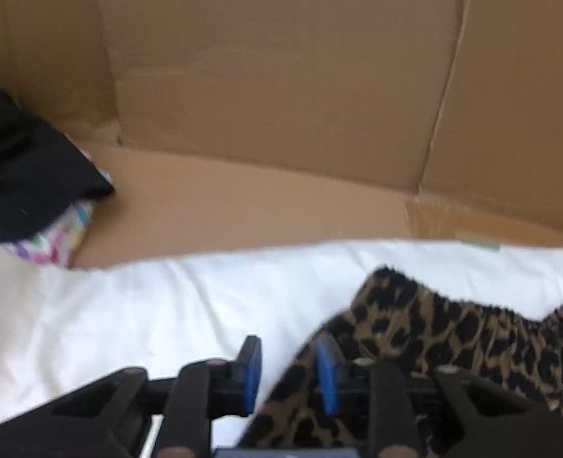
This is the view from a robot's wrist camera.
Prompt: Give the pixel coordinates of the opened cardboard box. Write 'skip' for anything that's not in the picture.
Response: <292, 73>

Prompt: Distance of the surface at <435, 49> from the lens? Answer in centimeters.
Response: 24.8 cm.

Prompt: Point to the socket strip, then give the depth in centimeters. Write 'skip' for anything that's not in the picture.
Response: skip

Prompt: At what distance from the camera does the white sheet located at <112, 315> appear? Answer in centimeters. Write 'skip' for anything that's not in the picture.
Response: 20.5 cm.

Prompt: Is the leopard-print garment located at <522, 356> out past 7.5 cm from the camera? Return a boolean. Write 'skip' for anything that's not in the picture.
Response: True

